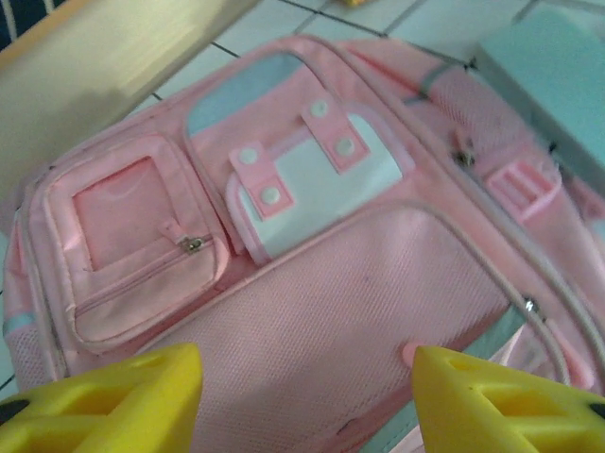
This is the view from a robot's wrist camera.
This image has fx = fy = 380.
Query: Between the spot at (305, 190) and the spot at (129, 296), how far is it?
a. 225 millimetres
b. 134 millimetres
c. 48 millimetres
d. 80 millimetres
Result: b.
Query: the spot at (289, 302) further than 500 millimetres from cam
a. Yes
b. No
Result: b.
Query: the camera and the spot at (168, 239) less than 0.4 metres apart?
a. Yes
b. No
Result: a.
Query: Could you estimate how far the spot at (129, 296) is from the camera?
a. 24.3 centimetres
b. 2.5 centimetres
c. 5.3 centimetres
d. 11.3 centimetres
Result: a.
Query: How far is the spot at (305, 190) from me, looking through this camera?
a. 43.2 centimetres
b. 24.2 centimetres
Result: b.
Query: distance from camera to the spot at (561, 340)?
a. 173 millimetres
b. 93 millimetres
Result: a.
